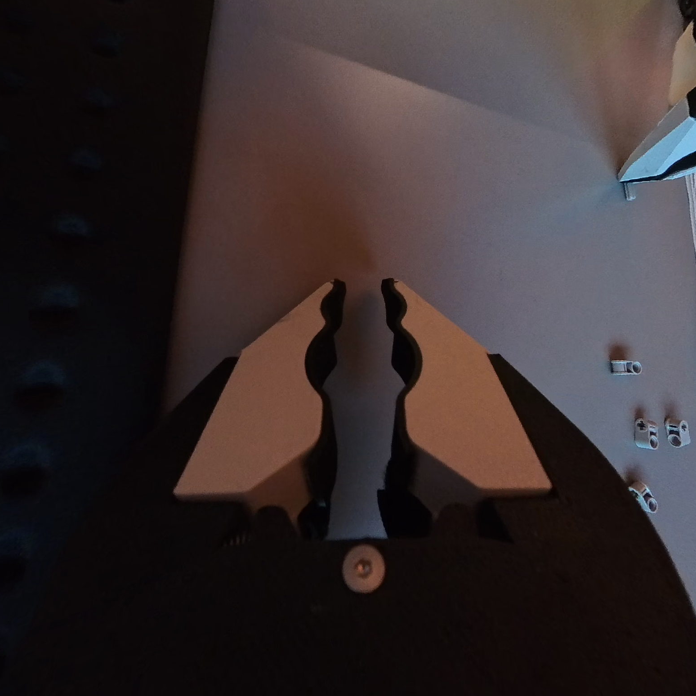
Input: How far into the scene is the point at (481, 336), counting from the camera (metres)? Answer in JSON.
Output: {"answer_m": 0.174}
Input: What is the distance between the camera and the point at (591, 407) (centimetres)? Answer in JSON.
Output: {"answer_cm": 19.0}
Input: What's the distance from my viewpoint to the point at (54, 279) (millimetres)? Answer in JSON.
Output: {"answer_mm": 109}
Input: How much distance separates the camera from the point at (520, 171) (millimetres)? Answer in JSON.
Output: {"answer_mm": 189}
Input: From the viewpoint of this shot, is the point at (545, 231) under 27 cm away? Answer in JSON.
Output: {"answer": true}
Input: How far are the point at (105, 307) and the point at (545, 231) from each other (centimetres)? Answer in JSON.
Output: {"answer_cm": 20.6}
